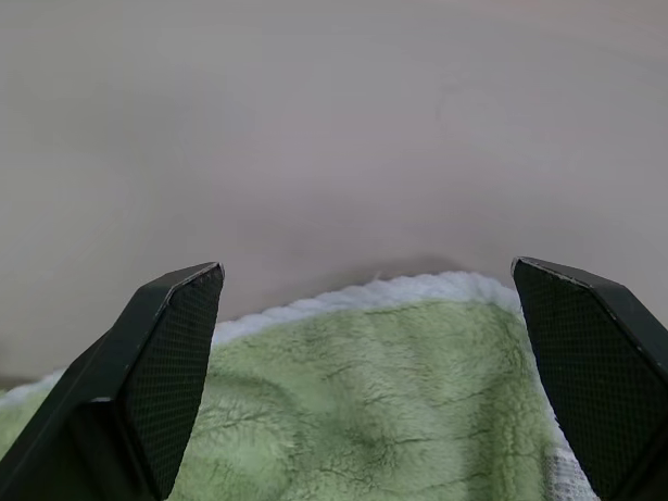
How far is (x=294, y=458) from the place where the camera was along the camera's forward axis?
4.94 inches

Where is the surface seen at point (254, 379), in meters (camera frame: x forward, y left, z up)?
(0.133, 0.025, -0.040)

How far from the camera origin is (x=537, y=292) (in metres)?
0.091

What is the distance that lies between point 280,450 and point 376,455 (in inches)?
1.12

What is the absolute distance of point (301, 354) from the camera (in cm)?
13.8

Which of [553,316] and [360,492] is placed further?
[360,492]

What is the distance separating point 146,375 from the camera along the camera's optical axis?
2.44 inches

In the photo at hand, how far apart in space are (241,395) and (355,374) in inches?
1.41

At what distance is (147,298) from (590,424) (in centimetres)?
7.8

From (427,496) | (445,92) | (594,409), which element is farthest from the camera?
(445,92)

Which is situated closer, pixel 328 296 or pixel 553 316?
pixel 553 316

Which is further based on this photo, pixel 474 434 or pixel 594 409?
pixel 474 434

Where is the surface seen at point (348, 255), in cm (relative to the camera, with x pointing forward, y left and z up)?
(15.5, -0.5, -0.2)

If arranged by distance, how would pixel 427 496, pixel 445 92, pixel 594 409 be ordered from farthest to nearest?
1. pixel 445 92
2. pixel 427 496
3. pixel 594 409

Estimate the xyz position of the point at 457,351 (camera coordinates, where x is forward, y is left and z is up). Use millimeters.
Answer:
(139, -40, -33)

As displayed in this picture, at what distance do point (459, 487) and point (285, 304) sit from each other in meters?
0.077

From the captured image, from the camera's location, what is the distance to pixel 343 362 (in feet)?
0.450

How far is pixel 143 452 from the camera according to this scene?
6.2 centimetres

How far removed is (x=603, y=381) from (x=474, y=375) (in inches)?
2.71

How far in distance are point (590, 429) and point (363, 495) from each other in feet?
0.244

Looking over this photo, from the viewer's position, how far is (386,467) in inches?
4.97

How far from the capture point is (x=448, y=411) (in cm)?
13.1

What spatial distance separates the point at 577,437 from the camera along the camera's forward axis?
0.247ft
